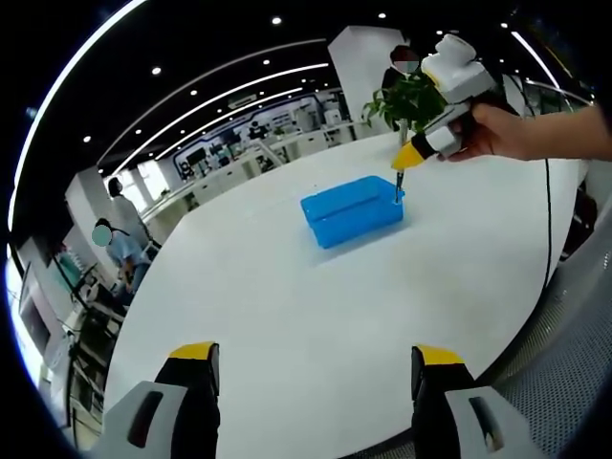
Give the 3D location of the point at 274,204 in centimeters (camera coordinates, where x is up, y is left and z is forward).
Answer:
(12.8, 12.6, 58.3)

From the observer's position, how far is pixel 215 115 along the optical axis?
13.146 feet

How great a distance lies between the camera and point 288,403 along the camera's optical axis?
6.15 inches

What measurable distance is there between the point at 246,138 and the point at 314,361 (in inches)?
218.09

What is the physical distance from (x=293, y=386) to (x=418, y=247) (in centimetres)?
24.5

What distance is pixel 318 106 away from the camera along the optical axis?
4.367m

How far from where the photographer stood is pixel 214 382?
0.071 metres

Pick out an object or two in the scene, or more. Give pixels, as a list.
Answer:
- container (354,209)

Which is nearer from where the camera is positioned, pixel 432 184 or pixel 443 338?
pixel 443 338

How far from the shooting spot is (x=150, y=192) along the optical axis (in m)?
4.093

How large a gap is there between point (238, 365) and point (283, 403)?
0.260 feet

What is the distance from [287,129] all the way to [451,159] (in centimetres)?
524.9

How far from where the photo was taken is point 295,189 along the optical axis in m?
0.625

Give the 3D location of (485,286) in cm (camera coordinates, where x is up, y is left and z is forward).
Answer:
(-4.7, -20.3, 17.9)

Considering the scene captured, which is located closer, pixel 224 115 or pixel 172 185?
pixel 224 115

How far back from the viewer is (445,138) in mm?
163

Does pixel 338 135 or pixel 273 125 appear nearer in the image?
pixel 338 135

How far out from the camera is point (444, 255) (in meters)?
0.241
